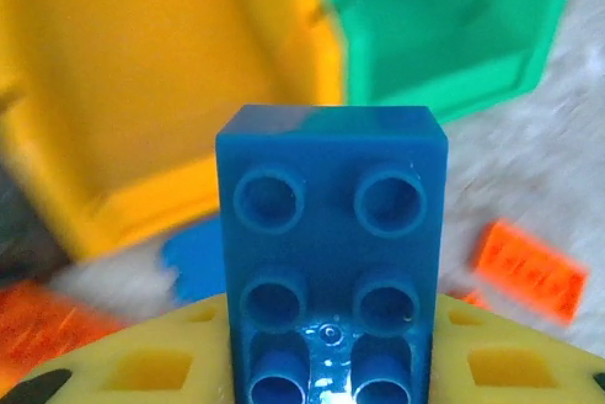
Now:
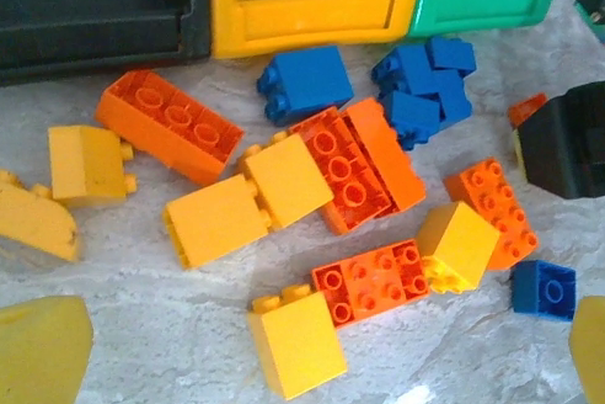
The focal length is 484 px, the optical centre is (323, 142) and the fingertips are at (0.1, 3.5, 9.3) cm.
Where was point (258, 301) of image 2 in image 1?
out of view
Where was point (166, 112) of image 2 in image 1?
[33, 343]
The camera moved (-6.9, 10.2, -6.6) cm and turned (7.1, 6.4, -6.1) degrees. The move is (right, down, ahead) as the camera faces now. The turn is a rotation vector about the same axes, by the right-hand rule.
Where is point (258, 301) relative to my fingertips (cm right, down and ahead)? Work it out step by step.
Match in image 1: out of view, so can't triangulate
Estimated depth ≈ 23.3 cm
Right of the camera = (x - centre x) * depth / focal length = (258 - 323) * 23.3 / 484 = -3.1 cm
Down from the camera = (y - centre y) * depth / focal length = (301 - 142) * 23.3 / 484 = 7.7 cm
From the fingertips = (right, down, depth) - fingertips = (-3.1, 7.7, 23.3) - (0.1, 3.5, 9.3) = (-3.2, 4.2, 14.0) cm
Between the fingers? no
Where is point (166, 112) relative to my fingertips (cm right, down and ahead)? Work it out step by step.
Match in image 1: (33, 343)
Lens distortion: small
With the camera's turn undone = (33, 343) rotated by (-7.1, -6.4, 6.1) degrees = (-95, 398)
Shift in y = 398 - 112 = 286 px
Pixels from centre = 398 - 142 = 256 px
Depth = (focal length * move down - pixels from centre * move ahead) / shift = (484 * 10.2 - 256 * (-6.6)) / 286 = (4936.8 - (-1689.6)) / 286 = 6626.4 / 286 = 23.2 cm
Right of the camera = (x - centre x) * depth / focal length = (166 - 323) * 23.2 / 484 = -7.5 cm
Down from the camera = (y - centre y) * depth / focal length = (112 - 142) * 23.2 / 484 = -1.4 cm
From the fingertips = (right, down, depth) - fingertips = (-7.5, -1.4, 23.2) - (0.1, 3.5, 9.3) = (-7.6, -4.9, 13.9) cm
Between the fingers? no
